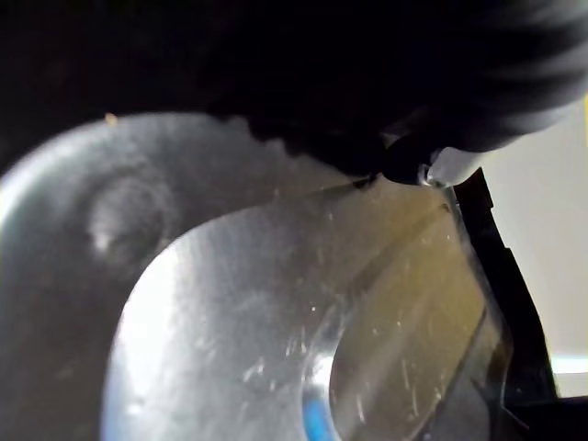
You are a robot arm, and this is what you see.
Measured from the camera, the closer of point [465, 384] and point [401, 231] is point [401, 231].
Between point [200, 287] and point [336, 266], the more distant from the lens is point [336, 266].
The scene depth at point [241, 198] is 2.8 inches.
Of point [228, 273] and point [430, 373], the lower depth value goes to point [228, 273].
